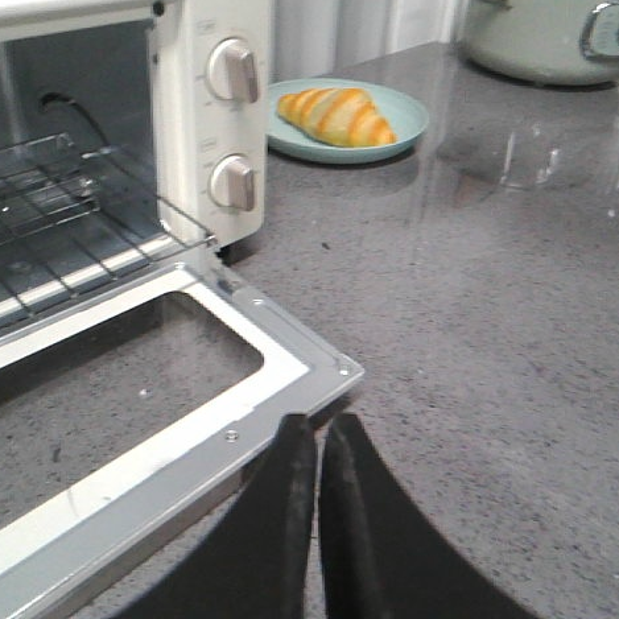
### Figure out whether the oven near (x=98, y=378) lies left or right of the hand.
left

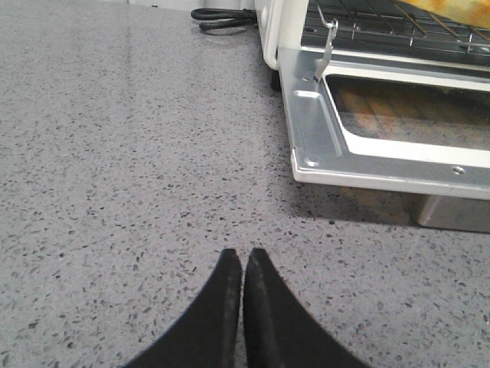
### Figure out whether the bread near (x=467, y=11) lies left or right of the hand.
right

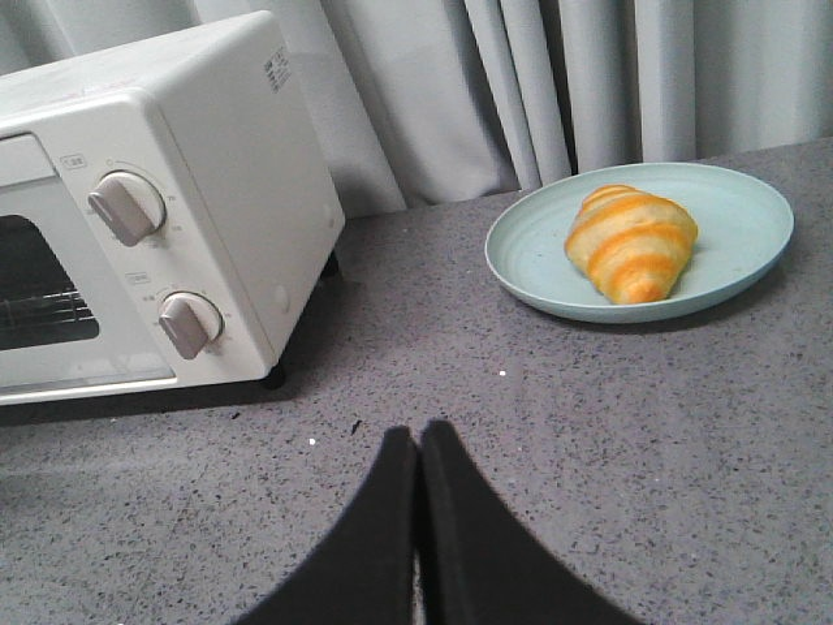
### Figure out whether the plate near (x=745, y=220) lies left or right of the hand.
right

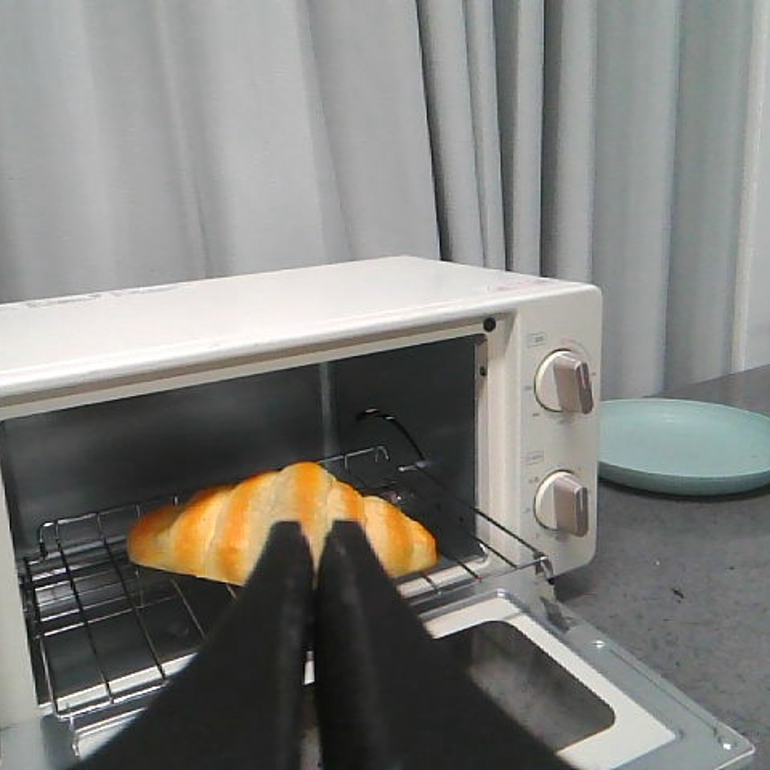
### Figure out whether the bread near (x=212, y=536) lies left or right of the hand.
left

